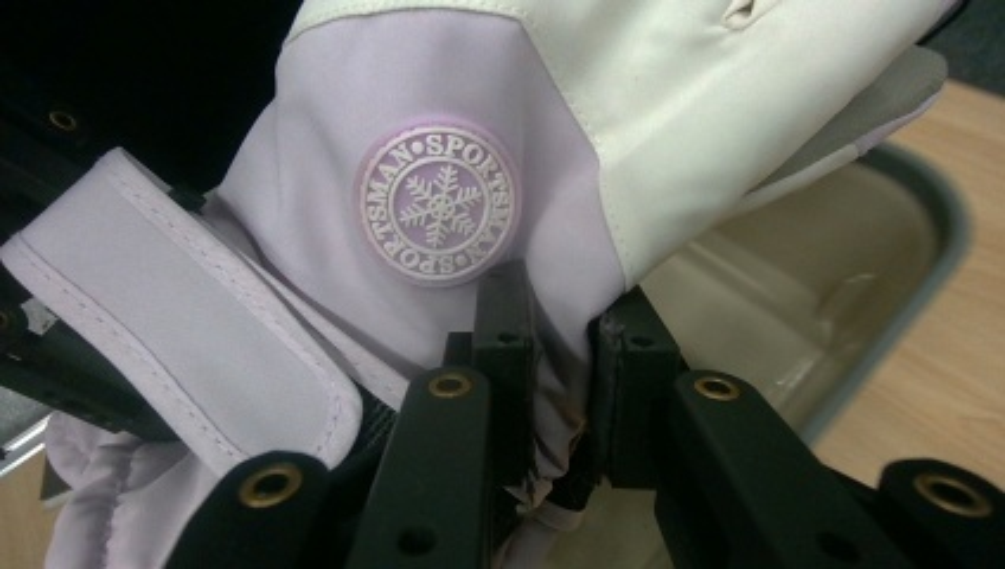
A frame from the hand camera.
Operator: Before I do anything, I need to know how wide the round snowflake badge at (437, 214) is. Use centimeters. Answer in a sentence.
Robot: The physical width of the round snowflake badge at (437, 214) comes out to 2.6 centimeters.
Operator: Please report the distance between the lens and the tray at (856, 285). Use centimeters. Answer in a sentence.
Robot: The estimated depth of the tray at (856, 285) from the camera is 21.8 centimeters.
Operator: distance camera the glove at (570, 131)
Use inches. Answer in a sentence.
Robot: The range from the camera to the glove at (570, 131) is 3.5 inches.
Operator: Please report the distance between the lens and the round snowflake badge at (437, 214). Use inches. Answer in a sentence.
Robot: The distance from the camera to the round snowflake badge at (437, 214) is 3.4 inches.
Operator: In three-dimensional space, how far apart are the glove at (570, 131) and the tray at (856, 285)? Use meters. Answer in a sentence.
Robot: The segment joining the glove at (570, 131) and the tray at (856, 285) has a length of 0.193 meters.
